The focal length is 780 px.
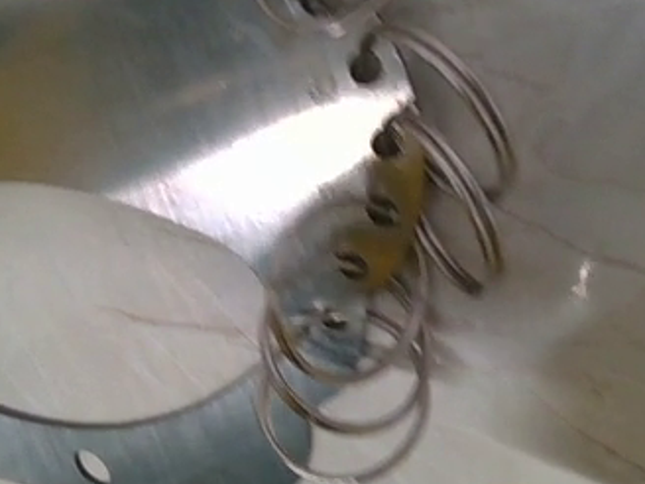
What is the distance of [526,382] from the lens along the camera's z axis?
9.9 cm

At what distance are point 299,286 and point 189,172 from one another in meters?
0.023

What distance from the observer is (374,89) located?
92mm

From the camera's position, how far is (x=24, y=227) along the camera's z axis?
0.134 metres

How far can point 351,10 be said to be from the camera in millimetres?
90

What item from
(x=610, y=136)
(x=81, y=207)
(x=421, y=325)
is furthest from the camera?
(x=81, y=207)

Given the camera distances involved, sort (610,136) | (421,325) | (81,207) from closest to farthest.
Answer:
(610,136), (421,325), (81,207)

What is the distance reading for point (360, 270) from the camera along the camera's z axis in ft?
0.339

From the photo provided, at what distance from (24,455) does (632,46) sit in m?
0.144

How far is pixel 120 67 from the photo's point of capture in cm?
10.9

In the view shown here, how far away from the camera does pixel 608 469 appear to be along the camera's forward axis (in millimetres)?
99

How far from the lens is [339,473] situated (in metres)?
0.122

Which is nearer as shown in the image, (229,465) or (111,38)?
(111,38)

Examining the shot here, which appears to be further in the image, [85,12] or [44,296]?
[44,296]

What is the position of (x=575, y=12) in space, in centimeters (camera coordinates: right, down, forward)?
(2.6, -2.3, 8.0)

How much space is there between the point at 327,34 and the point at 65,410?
9.7 cm

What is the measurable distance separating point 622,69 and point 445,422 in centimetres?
5.3

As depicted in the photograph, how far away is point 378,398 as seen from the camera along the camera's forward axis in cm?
11.2

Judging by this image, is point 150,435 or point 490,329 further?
point 150,435

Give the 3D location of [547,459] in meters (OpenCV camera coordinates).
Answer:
(0.029, 0.028, 0.103)

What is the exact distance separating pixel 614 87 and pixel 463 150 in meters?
0.018

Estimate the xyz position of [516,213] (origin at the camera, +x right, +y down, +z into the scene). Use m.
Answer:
(0.022, -0.003, 0.091)
